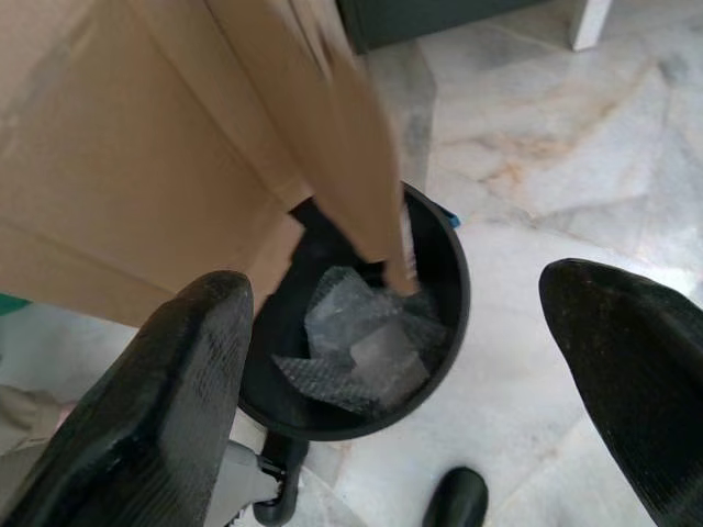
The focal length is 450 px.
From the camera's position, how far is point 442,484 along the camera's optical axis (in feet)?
1.98

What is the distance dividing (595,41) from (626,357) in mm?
899

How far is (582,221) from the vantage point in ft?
2.26

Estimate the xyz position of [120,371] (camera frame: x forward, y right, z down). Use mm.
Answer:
(63, -32, 16)

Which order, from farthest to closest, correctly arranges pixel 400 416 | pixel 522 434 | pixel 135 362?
pixel 522 434 → pixel 400 416 → pixel 135 362

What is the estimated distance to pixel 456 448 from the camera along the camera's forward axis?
630 mm

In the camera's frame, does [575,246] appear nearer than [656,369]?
No

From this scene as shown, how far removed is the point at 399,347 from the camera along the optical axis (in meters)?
0.57

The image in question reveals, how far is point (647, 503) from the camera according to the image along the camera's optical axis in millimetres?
68

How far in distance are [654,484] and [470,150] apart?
29.81 inches

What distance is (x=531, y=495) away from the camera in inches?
23.44

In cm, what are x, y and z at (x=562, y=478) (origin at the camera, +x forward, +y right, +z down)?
(59.2, 28.9, 29.7)

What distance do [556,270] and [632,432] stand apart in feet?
0.11

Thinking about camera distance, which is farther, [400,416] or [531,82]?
[531,82]

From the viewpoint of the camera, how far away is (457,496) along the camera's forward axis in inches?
22.03

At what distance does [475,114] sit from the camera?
2.606 ft

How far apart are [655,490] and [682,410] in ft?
0.05

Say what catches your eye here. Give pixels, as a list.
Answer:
- bin (445,276)
